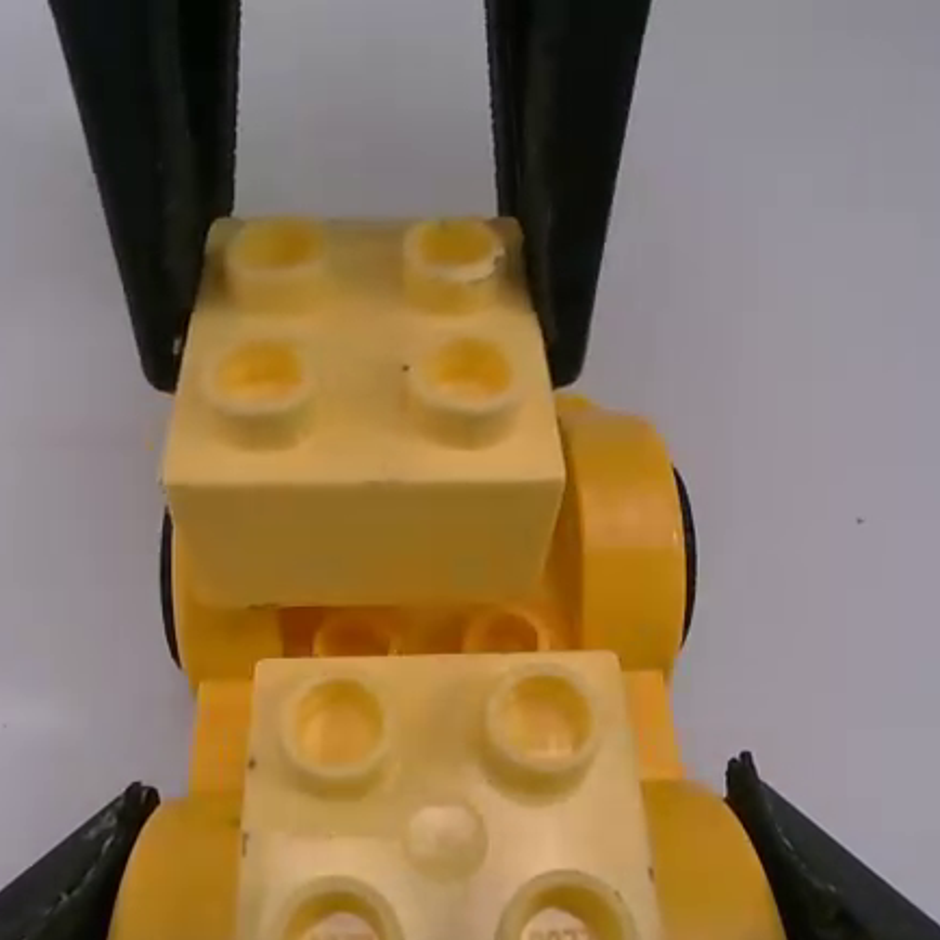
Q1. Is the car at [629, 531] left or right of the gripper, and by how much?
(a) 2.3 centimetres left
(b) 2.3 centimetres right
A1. b

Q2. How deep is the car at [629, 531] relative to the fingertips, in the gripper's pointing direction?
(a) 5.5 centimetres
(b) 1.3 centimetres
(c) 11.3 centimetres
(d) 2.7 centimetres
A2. b

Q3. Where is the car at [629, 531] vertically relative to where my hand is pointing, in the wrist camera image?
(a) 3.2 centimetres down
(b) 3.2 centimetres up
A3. b

